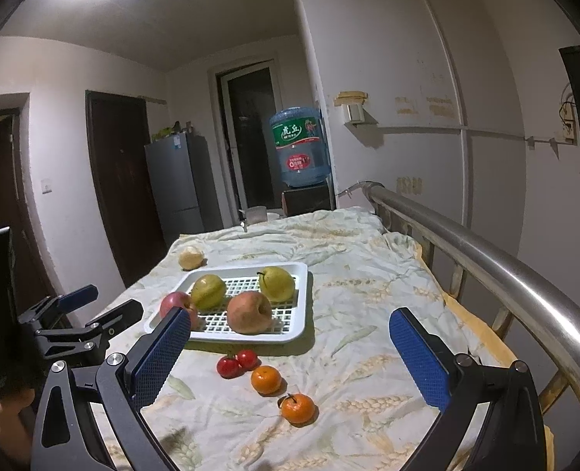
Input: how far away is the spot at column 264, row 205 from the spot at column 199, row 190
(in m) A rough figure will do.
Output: roughly 1.02 m
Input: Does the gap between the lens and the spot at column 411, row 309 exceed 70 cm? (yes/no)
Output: No.
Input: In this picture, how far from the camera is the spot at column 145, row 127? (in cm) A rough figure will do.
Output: About 197 cm from the camera.
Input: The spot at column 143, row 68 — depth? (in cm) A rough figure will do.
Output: The camera is 180 cm from the spot at column 143, row 68.
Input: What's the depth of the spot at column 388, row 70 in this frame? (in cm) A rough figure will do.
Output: Depth: 79 cm.
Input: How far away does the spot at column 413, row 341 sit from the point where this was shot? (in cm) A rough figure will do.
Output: 8 cm or so.
